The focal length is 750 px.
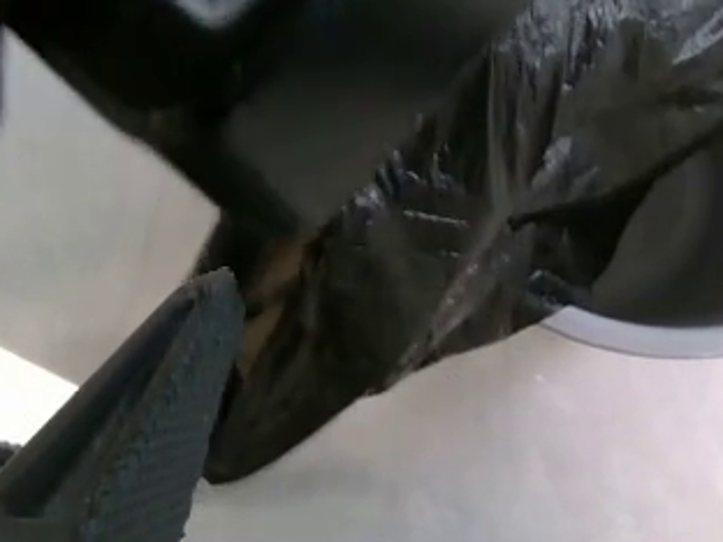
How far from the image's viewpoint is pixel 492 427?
1.712 feet

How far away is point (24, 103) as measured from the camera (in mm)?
522

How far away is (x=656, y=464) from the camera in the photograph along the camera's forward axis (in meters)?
0.502

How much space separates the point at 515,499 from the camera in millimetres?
512

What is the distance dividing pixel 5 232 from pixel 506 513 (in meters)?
0.375

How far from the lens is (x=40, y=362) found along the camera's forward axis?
0.507 m

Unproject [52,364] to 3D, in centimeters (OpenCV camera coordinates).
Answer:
(-19.1, 6.0, 50.7)

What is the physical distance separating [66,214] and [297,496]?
23.9cm

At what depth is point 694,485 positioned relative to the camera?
1.631ft

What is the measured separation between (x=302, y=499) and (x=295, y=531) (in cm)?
2.3

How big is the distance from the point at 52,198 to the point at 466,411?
30.4 centimetres

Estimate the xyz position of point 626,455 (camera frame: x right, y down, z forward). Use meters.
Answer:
(0.188, 0.130, 0.506)

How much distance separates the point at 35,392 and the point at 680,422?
428 mm

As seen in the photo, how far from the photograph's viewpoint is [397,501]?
52.3 centimetres

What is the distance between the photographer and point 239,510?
20.99 inches

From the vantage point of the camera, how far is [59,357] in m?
0.507

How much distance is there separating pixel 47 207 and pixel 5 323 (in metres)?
0.077

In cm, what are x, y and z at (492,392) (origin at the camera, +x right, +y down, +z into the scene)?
(9.4, 8.6, 52.5)
